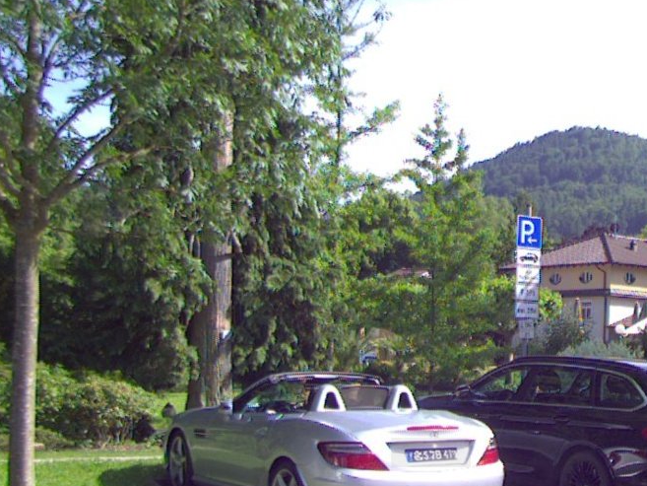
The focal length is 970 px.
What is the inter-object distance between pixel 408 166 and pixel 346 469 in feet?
66.8

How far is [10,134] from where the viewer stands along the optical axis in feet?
24.2

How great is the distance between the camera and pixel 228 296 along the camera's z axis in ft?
74.6

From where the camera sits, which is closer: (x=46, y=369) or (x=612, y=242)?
(x=46, y=369)

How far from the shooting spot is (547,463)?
8747mm

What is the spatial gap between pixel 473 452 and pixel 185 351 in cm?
1268

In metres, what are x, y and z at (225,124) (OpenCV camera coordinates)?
(-0.70, -0.83, 7.69)

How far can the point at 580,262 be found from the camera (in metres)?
73.4

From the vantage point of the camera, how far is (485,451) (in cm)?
770

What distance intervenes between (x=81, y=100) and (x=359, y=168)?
77.4ft

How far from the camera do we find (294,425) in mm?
7563

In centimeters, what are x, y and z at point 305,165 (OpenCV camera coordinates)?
(-12, -58, 804)

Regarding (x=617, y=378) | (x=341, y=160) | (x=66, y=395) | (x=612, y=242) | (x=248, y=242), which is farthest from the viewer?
(x=612, y=242)

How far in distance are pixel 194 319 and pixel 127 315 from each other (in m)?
1.29

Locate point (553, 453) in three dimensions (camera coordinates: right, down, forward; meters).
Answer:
(2.15, 1.89, 8.77)

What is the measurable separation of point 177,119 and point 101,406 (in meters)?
10.3

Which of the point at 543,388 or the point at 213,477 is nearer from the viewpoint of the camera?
the point at 213,477

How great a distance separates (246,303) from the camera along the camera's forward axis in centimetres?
2135

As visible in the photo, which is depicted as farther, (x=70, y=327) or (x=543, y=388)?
(x=70, y=327)

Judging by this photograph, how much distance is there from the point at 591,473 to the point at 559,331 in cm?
2095

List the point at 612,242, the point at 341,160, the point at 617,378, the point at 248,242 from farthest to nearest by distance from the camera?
the point at 612,242
the point at 341,160
the point at 248,242
the point at 617,378

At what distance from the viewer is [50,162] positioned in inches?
338

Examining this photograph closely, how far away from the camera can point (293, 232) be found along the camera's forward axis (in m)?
21.9
